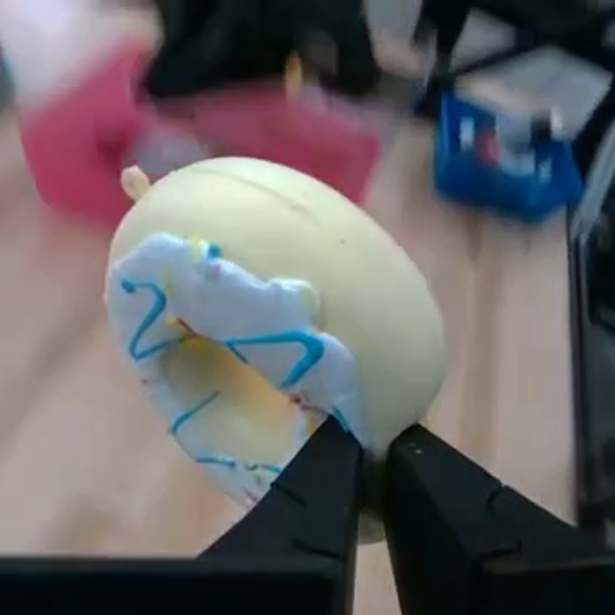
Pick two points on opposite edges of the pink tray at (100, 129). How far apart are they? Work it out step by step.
True size ≈ 26.4 cm
Opposite edges: (24, 146), (339, 112)
Size in the image = √((339 − 24)² + (146 − 112)²) = 317 px
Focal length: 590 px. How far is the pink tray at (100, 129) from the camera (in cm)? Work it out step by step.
Distance from the camera = focal length × true size / size in the image = 590 × 26.4 / 317 = 49.1 cm
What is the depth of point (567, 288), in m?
0.58
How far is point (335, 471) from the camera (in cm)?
7.9
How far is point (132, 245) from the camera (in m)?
0.11
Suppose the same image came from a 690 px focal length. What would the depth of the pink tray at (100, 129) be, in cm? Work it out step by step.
Distance from the camera = focal length × true size / size in the image = 690 × 26.4 / 317 = 57.5 cm
